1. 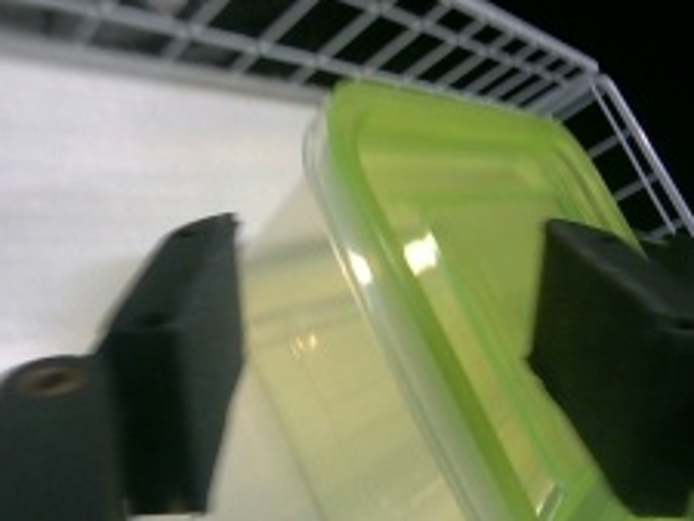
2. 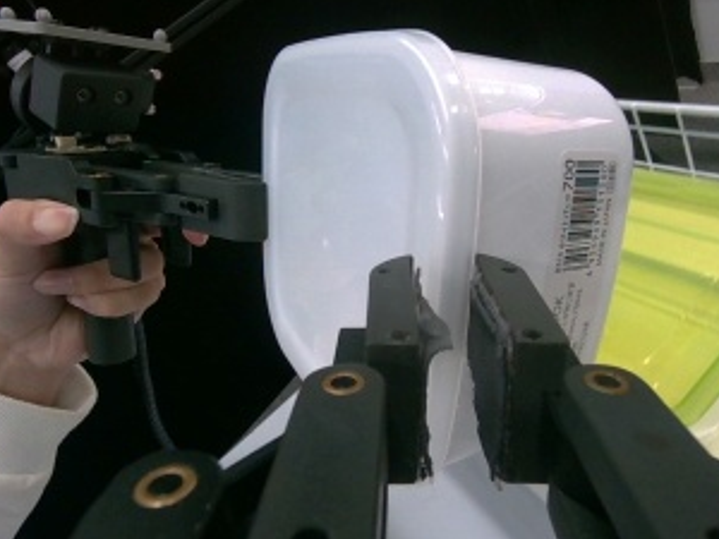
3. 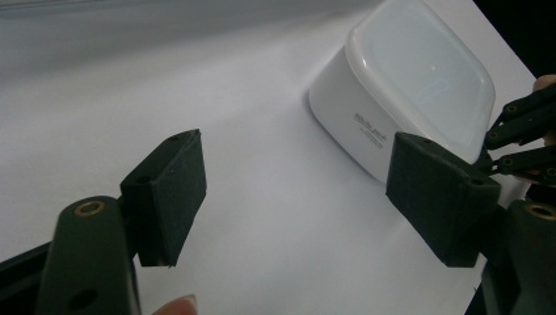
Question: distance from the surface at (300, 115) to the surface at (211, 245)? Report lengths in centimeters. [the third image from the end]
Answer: 13 cm

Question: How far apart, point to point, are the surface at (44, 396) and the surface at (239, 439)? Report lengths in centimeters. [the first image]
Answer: 7 cm

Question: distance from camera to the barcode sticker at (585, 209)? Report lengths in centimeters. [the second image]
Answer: 13 cm

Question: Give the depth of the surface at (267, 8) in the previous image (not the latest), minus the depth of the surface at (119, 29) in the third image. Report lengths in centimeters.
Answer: 90 cm

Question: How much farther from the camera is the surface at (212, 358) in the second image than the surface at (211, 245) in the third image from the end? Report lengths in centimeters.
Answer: 124 cm

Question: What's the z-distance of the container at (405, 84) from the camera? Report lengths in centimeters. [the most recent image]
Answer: 17 cm

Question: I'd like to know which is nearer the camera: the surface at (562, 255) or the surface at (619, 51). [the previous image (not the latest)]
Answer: The surface at (562, 255)

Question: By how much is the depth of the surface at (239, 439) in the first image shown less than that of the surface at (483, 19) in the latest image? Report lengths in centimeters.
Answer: 32 cm

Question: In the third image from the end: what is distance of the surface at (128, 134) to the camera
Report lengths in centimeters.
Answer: 15 cm

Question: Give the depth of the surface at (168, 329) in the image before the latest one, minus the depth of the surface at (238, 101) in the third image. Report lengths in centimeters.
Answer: 106 cm

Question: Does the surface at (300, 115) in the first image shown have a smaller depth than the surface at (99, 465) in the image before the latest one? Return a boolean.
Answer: True

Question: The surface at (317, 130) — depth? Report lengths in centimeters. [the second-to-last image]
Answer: 17 cm

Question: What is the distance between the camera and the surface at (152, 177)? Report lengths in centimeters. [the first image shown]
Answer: 15 cm

